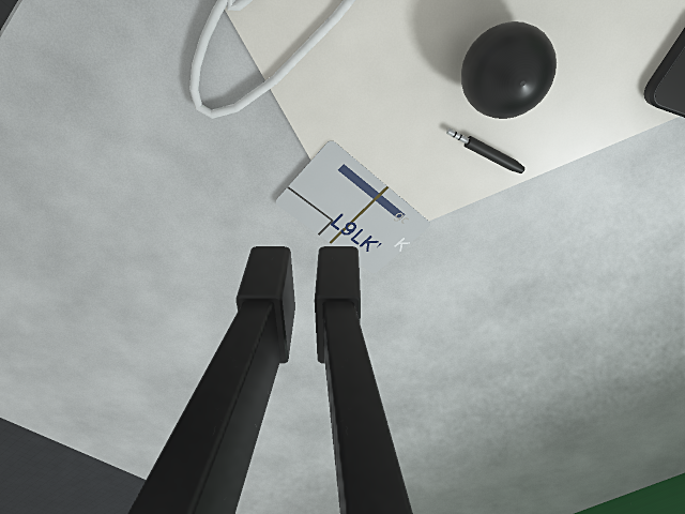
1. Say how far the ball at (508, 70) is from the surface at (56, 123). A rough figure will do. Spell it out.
twenty-four centimetres
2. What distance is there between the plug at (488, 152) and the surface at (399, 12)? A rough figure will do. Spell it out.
nine centimetres
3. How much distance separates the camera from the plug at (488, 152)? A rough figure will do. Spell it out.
twenty-five centimetres
